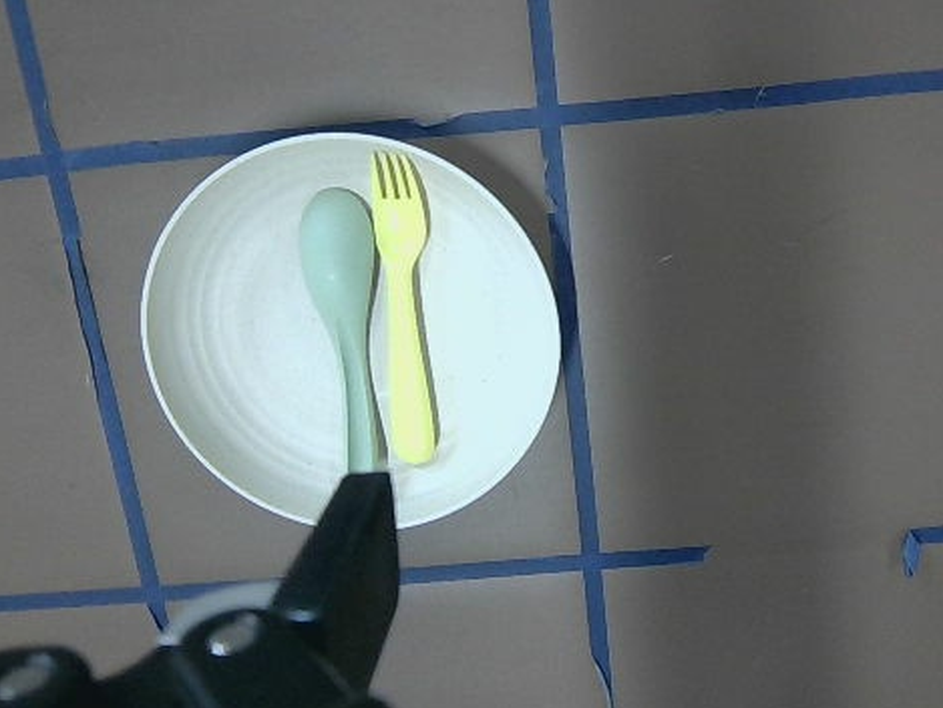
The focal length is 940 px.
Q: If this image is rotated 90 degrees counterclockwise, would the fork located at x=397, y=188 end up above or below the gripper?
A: below
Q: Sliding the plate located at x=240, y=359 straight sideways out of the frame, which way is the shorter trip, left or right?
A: left
